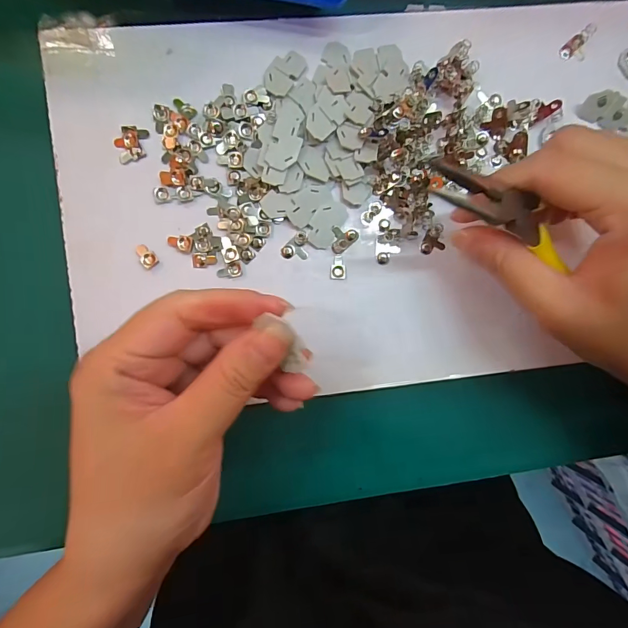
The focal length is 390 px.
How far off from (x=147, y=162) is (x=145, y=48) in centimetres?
5.9

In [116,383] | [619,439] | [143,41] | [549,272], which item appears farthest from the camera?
[619,439]

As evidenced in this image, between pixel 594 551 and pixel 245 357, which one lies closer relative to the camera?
pixel 245 357

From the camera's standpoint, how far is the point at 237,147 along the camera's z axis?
0.671 ft

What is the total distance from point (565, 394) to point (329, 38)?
259 mm

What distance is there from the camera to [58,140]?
204mm

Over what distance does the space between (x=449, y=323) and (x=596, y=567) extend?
1.162 metres

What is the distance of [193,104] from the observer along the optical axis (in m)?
0.208

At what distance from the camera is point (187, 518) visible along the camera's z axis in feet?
0.478

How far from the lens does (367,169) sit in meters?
0.209

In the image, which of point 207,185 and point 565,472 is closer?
point 207,185

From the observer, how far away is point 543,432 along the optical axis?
0.252 meters

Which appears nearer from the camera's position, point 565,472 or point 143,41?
point 143,41

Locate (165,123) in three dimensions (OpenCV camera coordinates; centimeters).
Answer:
(-7.8, -10.0, 20.6)

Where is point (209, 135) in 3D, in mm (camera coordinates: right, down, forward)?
(-55, -95, 207)

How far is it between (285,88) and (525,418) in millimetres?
248

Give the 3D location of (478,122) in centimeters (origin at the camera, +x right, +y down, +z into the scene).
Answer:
(9.3, -10.8, 21.8)

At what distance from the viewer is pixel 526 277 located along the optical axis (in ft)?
0.563

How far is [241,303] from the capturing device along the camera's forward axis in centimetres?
15.4

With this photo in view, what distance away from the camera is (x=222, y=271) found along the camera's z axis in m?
0.211

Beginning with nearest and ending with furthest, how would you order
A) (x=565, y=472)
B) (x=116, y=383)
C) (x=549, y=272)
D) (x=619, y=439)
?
(x=116, y=383)
(x=549, y=272)
(x=619, y=439)
(x=565, y=472)

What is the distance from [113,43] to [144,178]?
70mm

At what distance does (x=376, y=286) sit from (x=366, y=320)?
20 millimetres
